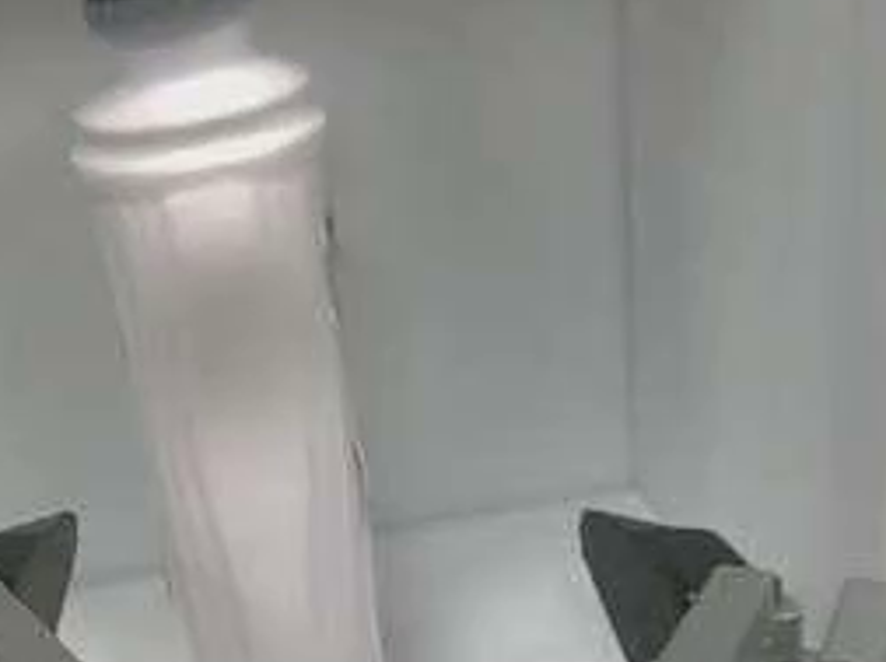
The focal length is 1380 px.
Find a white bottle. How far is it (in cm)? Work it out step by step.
Pixel: (215, 327)
Endpoints: (119, 297), (331, 274)
Apparent span = √((331 - 119)² + (297 - 274)²) = 213 px
Physical span ≈ 3.3 cm
Distance from the camera = focal length · physical span / apparent span = 1380 · 3.3 / 213 = 21.4 cm
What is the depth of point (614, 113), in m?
0.289
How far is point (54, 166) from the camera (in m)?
0.276
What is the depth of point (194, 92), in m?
0.200
